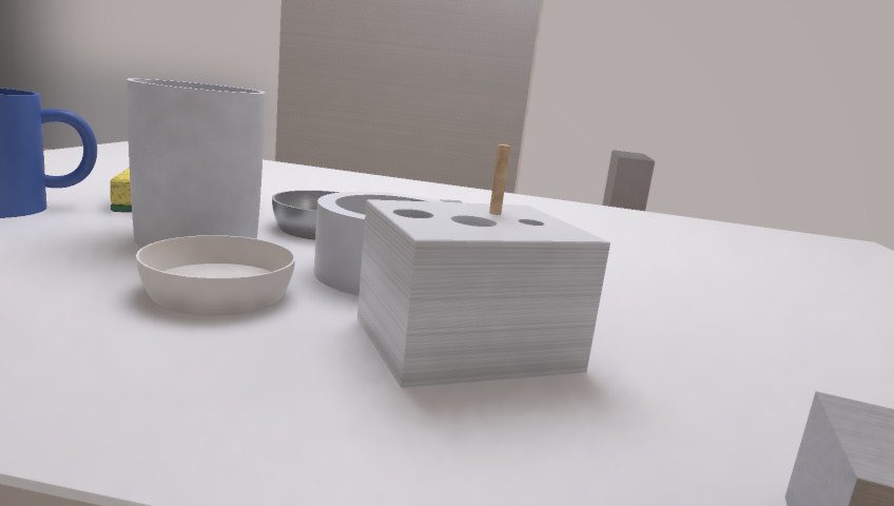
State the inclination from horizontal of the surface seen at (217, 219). 88°.
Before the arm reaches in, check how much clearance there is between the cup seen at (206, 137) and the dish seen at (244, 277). 3.0cm.
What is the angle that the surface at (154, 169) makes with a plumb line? 1°.
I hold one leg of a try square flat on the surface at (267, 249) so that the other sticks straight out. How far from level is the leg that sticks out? 8°.
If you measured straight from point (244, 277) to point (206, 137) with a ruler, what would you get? 12.7cm.
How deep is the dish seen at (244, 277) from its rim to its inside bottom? 1.7cm.
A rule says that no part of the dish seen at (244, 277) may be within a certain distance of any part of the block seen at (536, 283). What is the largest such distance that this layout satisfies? 4.3cm.
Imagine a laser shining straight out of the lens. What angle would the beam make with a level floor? 15°.
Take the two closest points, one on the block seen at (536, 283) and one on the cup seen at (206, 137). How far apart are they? 13.8cm.
